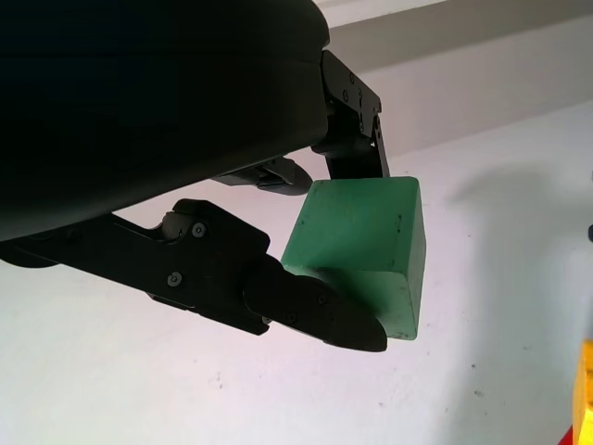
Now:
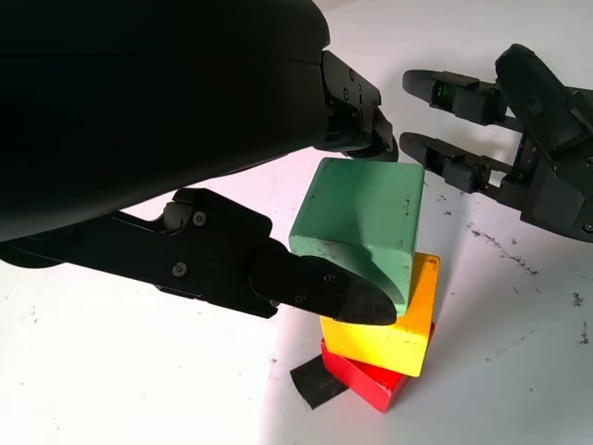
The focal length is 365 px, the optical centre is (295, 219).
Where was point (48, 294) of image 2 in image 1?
[220, 366]
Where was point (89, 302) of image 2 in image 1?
[257, 378]
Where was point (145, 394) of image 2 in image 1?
out of view
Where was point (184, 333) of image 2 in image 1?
[353, 417]
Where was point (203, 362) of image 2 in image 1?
out of view
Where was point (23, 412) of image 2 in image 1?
out of view
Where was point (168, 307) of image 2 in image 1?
[333, 389]
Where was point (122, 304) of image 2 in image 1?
[289, 382]
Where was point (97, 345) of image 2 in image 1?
[268, 420]
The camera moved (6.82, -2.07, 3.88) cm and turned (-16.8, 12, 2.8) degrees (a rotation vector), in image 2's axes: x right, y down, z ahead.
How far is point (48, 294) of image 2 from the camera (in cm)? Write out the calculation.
Match in image 1: (220, 366)
Lens distortion: small
Without the rotation = (220, 366) rotated by (16.8, -12, -2.8) degrees = (149, 262)
Parallax in x = 149 - 48 = 101 px
Pixels from centre = 149 - 295 = -146 px
Depth = (focal length * move right - pixels from centre * move ahead) / parallax = (365 * 6.82 - (-146) * 3.88) / 101 = (2489.3 - (-566.48)) / 101 = 3055.78 / 101 = 30.3 cm
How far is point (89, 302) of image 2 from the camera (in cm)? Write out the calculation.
Match in image 1: (257, 378)
Lens distortion: small
Without the rotation = (257, 378) rotated by (16.8, -12, -2.8) degrees = (188, 269)
Parallax in x = 188 - 89 = 99 px
Pixels from centre = 188 - 295 = -107 px
Depth = (focal length * move right - pixels from centre * move ahead) / parallax = (365 * 6.82 - (-107) * 3.88) / 99 = (2489.3 - (-415.16)) / 99 = 2904.46 / 99 = 29.3 cm
